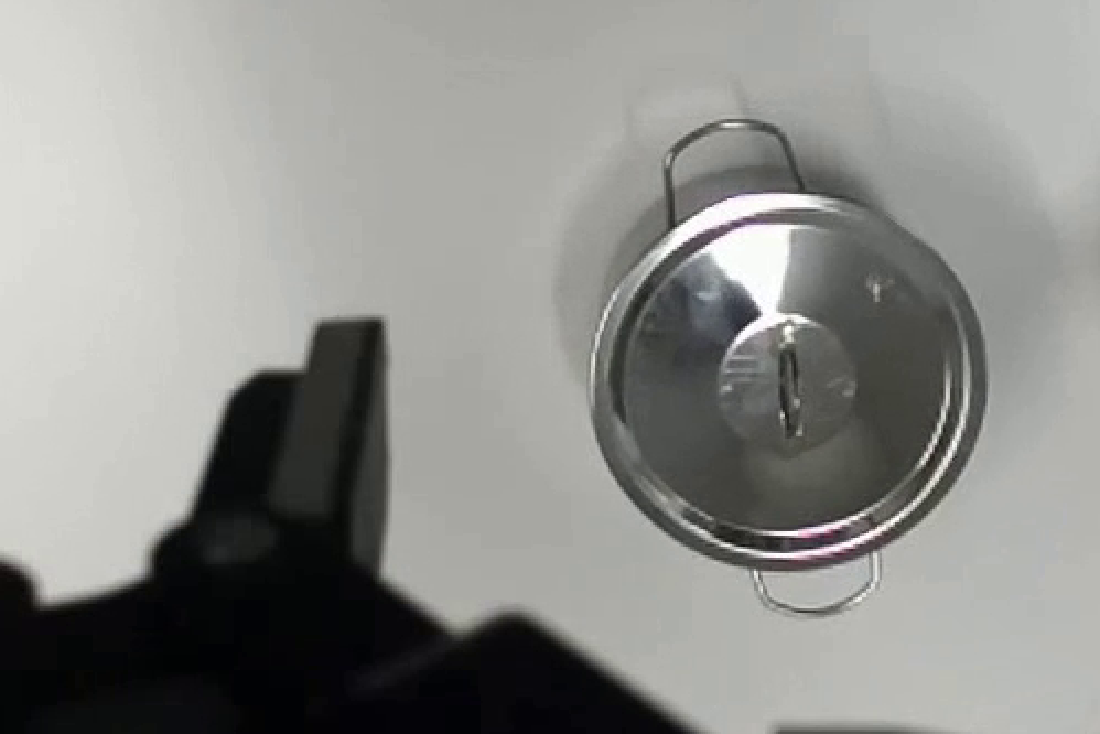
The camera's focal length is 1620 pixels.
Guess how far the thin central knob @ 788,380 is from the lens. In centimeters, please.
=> 41.9
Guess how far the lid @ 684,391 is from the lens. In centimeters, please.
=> 42.3
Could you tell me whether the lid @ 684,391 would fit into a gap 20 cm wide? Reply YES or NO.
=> YES
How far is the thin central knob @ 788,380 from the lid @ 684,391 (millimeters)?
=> 27
